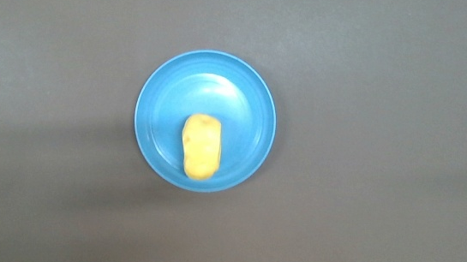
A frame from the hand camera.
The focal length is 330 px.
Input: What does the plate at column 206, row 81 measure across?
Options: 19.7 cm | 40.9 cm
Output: 19.7 cm
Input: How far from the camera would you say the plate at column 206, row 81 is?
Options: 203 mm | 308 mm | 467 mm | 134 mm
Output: 467 mm
